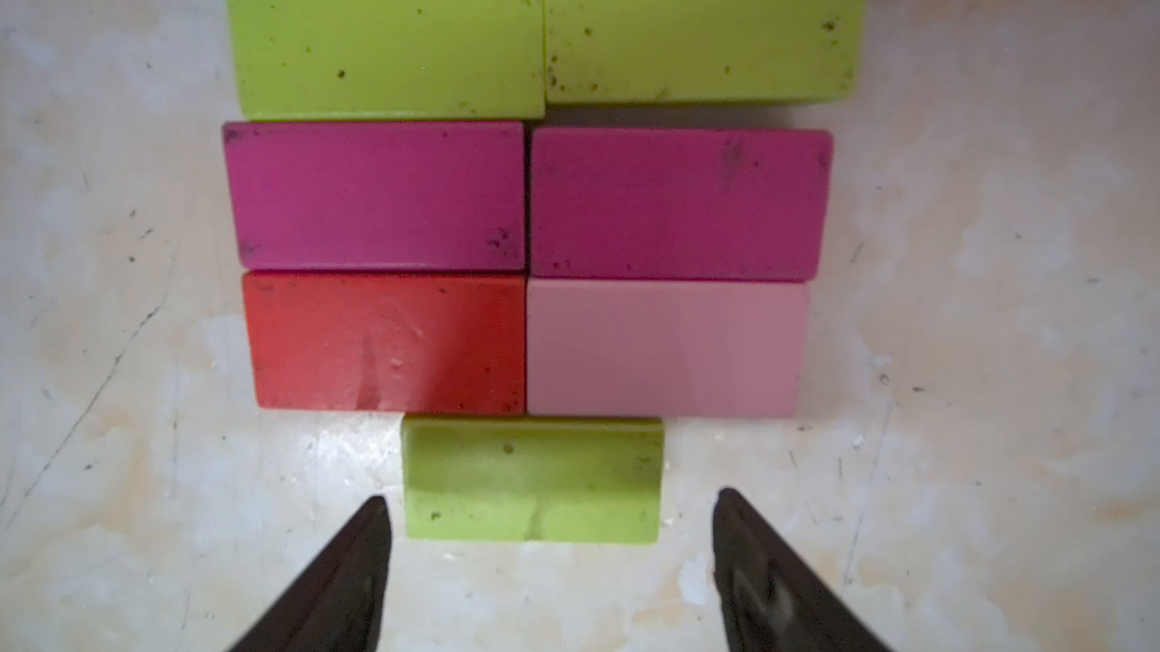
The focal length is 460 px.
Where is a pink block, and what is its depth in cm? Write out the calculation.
Pixel: (346, 194)
Opposite edges: (231, 196), (523, 196)
Size in the image = 523 - 231 = 292 px
True size: about 6.0 cm
Distance from the camera = focal length * true size / size in the image = 460 * 6.0 / 292 = 9.5 cm
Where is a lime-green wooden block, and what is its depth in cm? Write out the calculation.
Pixel: (373, 29)
Opposite edges: (231, 32), (542, 28)
Size in the image = sqrt((542 - 231)^2 + (32 - 28)^2) = 311 px
True size: about 5.9 cm
Distance from the camera = focal length * true size / size in the image = 460 * 5.9 / 311 = 8.7 cm
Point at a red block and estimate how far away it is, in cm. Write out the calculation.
Pixel: (410, 344)
Opposite edges: (250, 341), (525, 345)
Size in the image = sqrt((525 - 250)^2 + (345 - 341)^2) = 275 px
True size: about 6.0 cm
Distance from the camera = focal length * true size / size in the image = 460 * 6.0 / 275 = 10.0 cm
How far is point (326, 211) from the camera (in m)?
0.094
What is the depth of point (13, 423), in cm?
12.1
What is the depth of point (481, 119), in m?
0.091
